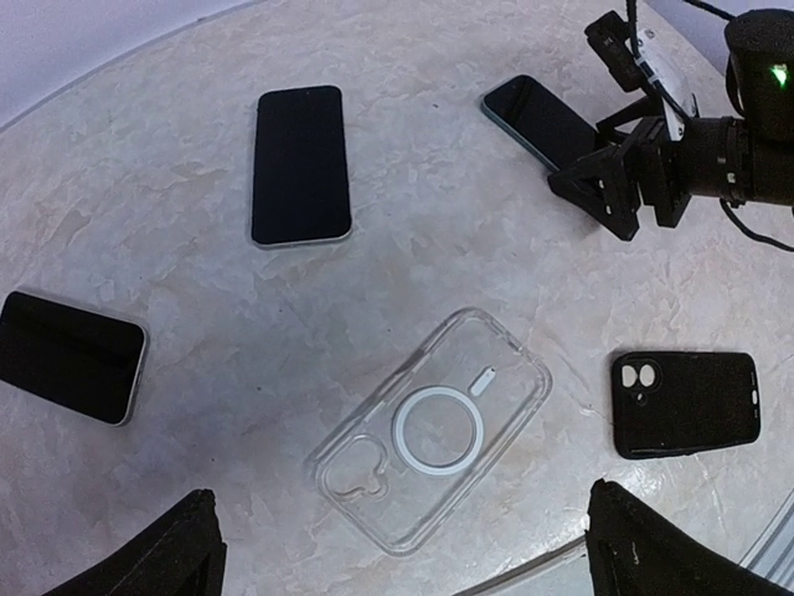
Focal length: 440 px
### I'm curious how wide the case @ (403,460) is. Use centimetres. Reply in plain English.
Measured across, the case @ (403,460) comes to 8.5 centimeters.

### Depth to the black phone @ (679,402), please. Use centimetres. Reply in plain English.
In this image, the depth of the black phone @ (679,402) is roughly 27.3 centimeters.

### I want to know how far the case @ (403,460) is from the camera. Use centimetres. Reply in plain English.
The distance from the camera to the case @ (403,460) is 25.1 centimeters.

